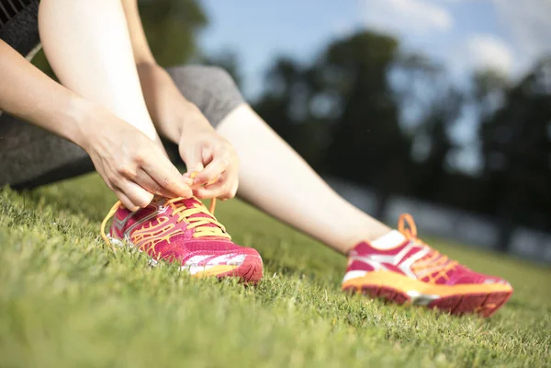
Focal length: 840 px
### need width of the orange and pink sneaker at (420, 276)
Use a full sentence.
A gripper closing on the orange and pink sneaker at (420, 276) needs an opening of about 0.09m.

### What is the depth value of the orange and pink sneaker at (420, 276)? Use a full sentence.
The orange and pink sneaker at (420, 276) appears at a camera distance of 1.28m.

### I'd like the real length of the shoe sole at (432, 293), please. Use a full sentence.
The object referred to as the shoe sole at (432, 293) is roughly 0.24m long.

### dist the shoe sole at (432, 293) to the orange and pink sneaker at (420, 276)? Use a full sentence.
The distance of the shoe sole at (432, 293) from the orange and pink sneaker at (420, 276) is about 0.03m.

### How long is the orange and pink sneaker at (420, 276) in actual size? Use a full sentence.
Measured along its longest side, the orange and pink sneaker at (420, 276) is about 0.25m.

